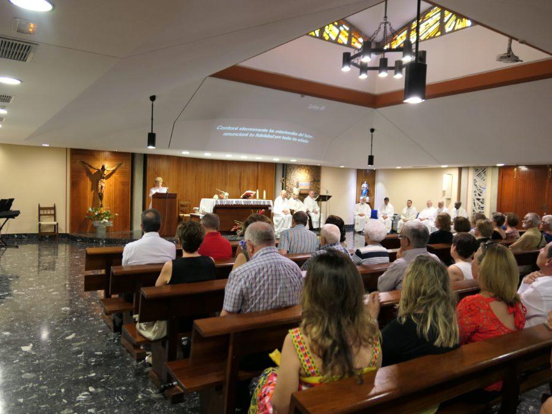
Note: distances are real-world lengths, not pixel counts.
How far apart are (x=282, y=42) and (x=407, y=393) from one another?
320 cm

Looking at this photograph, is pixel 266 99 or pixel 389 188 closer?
pixel 266 99

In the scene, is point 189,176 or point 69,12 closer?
point 69,12

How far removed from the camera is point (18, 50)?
2.50 m

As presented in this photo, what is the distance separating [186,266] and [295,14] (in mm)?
1962

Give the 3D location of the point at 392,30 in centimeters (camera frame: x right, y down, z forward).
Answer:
(284, -429, 970)

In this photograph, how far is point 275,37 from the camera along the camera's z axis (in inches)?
132

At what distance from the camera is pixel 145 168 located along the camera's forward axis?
35.3 ft

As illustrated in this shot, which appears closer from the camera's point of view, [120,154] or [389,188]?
[120,154]

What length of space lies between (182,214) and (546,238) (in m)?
8.16

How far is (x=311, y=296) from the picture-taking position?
4.66 ft

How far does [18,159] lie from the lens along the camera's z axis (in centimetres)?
932

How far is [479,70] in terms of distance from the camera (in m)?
7.46

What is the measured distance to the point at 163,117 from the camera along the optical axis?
8.02 m

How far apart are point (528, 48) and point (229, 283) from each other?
7.08m

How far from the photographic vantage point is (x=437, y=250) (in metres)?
4.98

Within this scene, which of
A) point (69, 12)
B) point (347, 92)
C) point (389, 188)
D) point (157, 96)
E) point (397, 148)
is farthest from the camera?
point (389, 188)

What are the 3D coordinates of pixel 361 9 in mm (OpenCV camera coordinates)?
(786, -1820, 3665)

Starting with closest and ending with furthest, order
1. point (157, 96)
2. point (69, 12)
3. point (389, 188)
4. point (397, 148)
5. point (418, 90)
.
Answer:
1. point (69, 12)
2. point (418, 90)
3. point (157, 96)
4. point (397, 148)
5. point (389, 188)

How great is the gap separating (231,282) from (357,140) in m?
9.14

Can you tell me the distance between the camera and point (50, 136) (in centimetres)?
774

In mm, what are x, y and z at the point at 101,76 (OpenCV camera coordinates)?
(-1407, -1055, 3146)

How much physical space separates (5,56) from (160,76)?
1.41m
